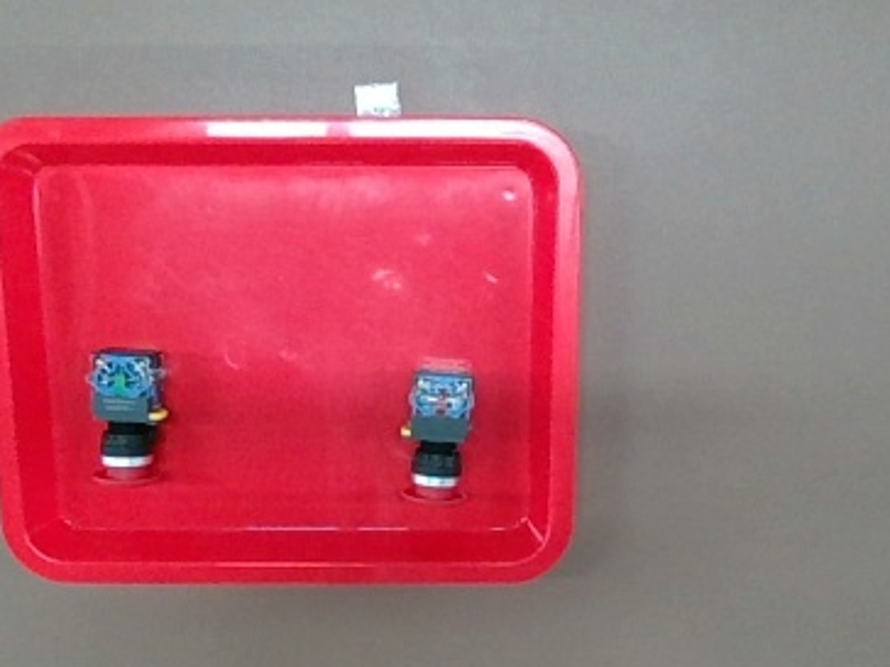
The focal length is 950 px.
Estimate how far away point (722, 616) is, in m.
0.59
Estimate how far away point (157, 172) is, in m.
0.53
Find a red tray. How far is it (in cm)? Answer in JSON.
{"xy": [299, 260], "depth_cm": 54.3}
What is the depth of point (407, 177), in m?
0.54
